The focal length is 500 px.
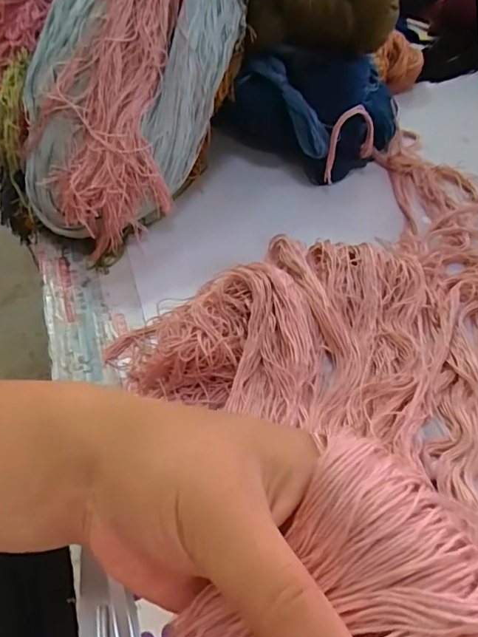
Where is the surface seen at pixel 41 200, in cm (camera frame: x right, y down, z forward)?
(-18.0, -10.7, 44.4)

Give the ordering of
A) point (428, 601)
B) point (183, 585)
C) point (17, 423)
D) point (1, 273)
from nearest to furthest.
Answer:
point (428, 601)
point (183, 585)
point (17, 423)
point (1, 273)

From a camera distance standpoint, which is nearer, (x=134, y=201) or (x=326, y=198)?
(x=134, y=201)

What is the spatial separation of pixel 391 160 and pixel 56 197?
1.143ft

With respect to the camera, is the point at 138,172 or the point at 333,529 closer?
the point at 333,529

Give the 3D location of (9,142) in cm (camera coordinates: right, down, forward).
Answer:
(-21.2, -16.2, 44.8)

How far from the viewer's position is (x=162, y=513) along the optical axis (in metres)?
0.148

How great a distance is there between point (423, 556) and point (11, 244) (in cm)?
130.2

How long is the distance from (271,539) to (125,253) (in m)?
0.374

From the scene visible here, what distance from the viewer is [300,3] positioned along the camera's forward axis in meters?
0.445

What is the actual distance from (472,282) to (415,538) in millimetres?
335

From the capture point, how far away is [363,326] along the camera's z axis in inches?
15.76

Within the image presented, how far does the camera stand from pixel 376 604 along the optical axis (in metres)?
0.140

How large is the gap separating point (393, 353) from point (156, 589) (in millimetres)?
269

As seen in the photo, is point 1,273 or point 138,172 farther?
point 1,273

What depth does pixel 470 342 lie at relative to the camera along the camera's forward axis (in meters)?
0.405

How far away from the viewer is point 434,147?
572 mm

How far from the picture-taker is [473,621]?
13.2cm

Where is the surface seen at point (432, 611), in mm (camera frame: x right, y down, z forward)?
(50, 75, 134)

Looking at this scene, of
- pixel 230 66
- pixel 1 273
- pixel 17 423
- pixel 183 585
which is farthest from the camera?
pixel 1 273

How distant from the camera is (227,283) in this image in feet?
1.289

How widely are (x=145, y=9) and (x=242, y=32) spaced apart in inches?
4.00

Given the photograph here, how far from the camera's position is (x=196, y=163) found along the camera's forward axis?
504 mm
